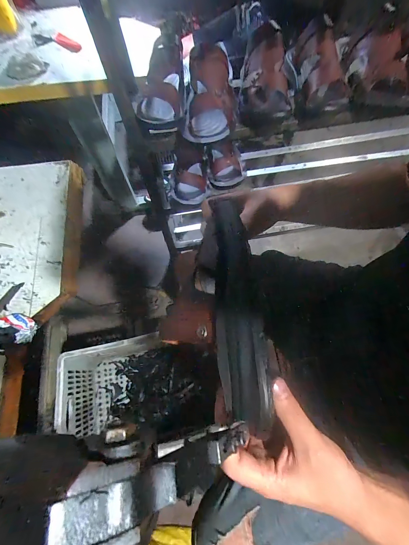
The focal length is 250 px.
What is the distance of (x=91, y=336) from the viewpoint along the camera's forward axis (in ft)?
3.751

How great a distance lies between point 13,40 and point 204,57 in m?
0.746

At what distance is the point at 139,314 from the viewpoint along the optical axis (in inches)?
46.54

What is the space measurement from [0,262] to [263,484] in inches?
19.84

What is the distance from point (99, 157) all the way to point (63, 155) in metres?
0.136

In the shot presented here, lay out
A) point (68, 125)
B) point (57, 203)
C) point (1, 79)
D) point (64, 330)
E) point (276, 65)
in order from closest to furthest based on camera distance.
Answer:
point (57, 203) < point (276, 65) < point (1, 79) < point (68, 125) < point (64, 330)

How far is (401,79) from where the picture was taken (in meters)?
0.544

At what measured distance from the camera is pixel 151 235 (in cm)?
138.2

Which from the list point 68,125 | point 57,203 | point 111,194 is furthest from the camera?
point 111,194

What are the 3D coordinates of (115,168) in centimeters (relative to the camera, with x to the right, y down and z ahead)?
(-40.5, -47.2, 111.9)

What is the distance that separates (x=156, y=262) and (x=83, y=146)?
61.9cm

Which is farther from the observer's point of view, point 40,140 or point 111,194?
point 111,194

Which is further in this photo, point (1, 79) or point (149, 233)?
point (149, 233)

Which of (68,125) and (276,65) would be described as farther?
(68,125)

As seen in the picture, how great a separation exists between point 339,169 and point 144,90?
2.133 feet

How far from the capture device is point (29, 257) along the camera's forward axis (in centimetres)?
43.4

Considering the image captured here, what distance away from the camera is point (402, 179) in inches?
15.45

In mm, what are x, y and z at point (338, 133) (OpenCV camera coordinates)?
(461, -480, 848)

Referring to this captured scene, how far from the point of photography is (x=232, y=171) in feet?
2.470

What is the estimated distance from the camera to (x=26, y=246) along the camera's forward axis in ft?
1.450

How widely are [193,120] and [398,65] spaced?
452 millimetres

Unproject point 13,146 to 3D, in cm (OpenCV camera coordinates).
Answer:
(-69.7, -45.8, 89.7)

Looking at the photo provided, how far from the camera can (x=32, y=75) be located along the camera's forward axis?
693 mm
